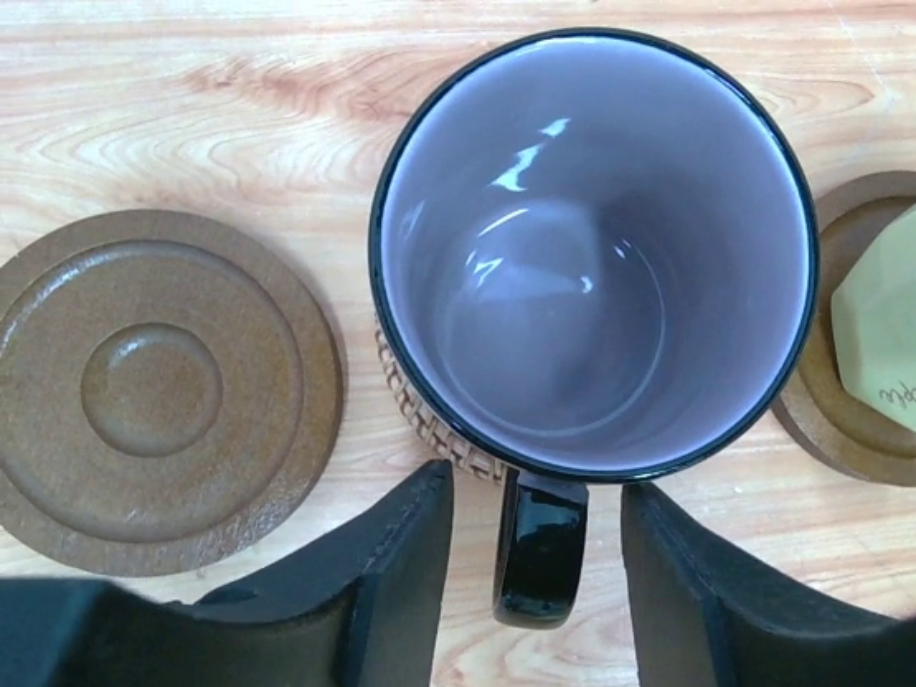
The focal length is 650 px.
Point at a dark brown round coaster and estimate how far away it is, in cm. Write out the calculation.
Location: (170, 367)
Endpoints: (170, 212), (170, 572)
Size in pixels = 572 - 212 = 360 px
Actual size ≈ 10.8 cm
Distance from the camera = focal length · actual size / size in pixels = 650 · 10.8 / 360 = 19.5 cm
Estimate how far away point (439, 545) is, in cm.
13.6
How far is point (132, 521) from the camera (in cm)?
18.9
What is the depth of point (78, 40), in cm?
20.3
